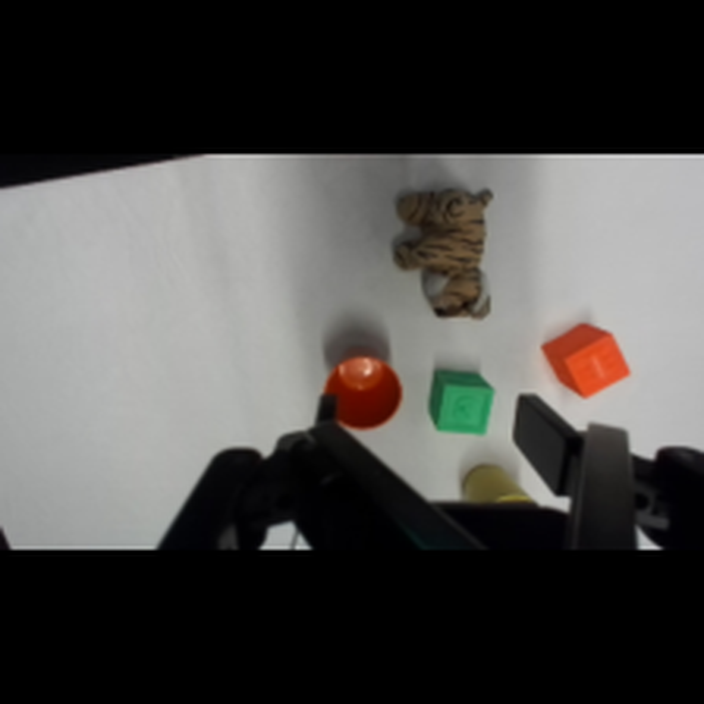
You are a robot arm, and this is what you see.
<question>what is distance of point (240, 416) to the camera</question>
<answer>477 mm.</answer>
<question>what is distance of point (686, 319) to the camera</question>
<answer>447 mm.</answer>
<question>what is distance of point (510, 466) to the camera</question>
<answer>497 mm.</answer>
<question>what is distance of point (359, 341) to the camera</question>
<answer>451 mm.</answer>
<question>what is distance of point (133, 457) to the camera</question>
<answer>492 mm.</answer>
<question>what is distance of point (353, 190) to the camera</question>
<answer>406 mm.</answer>
